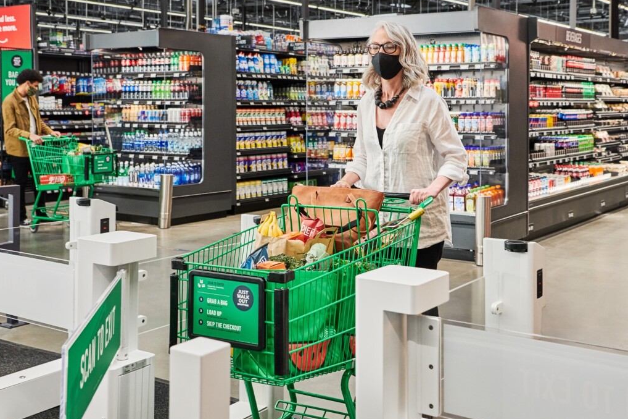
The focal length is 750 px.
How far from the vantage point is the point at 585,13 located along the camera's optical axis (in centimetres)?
2880

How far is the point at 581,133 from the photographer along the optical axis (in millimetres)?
11185

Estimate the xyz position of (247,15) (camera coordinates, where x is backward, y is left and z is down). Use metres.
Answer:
(-27.65, 2.46, -7.12)

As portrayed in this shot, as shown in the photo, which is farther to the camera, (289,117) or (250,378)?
(289,117)

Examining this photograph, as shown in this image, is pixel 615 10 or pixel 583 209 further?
pixel 615 10

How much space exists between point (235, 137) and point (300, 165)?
1752 mm

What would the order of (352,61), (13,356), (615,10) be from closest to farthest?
(13,356)
(352,61)
(615,10)

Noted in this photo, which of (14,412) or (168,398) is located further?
(168,398)

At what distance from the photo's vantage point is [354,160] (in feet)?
11.1

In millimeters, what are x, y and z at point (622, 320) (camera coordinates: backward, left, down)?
(-5208, -2142, 770)

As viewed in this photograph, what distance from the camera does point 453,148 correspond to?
10.1 feet

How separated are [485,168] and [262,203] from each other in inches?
160

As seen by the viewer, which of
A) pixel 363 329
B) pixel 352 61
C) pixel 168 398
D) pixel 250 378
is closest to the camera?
pixel 363 329

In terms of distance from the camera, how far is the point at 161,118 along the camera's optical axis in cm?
954

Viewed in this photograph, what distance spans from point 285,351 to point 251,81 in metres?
8.92

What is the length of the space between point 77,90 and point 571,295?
8.56 metres

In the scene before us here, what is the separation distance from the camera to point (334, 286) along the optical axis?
2.20 m

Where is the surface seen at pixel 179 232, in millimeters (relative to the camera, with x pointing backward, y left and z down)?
(-8631, 1537, 258)

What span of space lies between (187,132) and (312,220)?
7262mm

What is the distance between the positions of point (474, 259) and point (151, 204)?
160 inches

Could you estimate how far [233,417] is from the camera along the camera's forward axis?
9.54ft

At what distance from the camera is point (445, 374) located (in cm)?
163

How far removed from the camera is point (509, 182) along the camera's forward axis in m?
7.67
